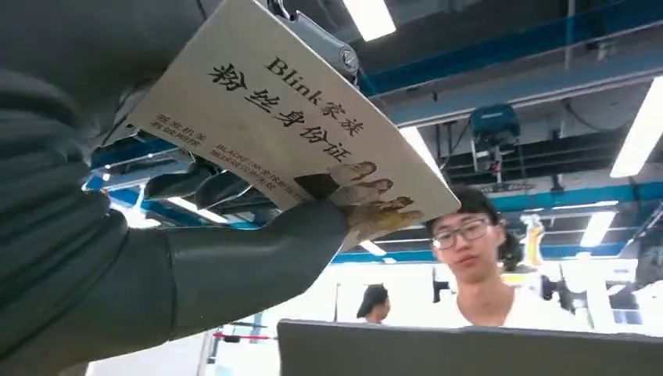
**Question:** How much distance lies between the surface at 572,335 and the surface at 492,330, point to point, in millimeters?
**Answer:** About 39 mm, straight-line.

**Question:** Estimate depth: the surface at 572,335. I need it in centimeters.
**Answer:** 18.0 cm.

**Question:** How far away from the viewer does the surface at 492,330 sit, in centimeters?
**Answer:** 19.3 cm or so.

